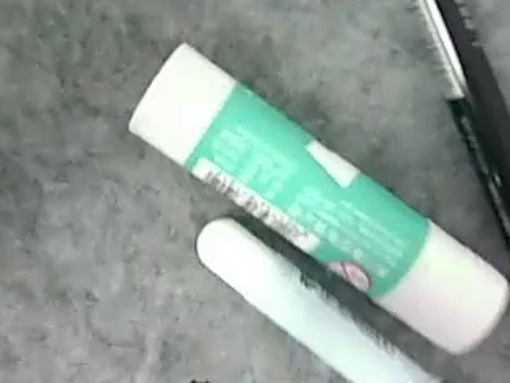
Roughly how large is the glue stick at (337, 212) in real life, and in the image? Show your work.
True size: about 8.4 cm
Edges: (151, 82), (494, 322)
Size in the image = sqrt((494 - 151)^2 + (322 - 82)^2) = 419 px
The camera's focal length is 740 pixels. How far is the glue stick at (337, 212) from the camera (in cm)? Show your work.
Depth = focal length * true size / size in the image = 740 * 8.4 / 419 = 14.8 cm
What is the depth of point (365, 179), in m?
0.152
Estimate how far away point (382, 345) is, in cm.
16.7
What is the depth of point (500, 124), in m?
0.155
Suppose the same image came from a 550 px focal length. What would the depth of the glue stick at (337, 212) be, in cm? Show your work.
Depth = focal length * true size / size in the image = 550 * 8.4 / 419 = 11.0 cm
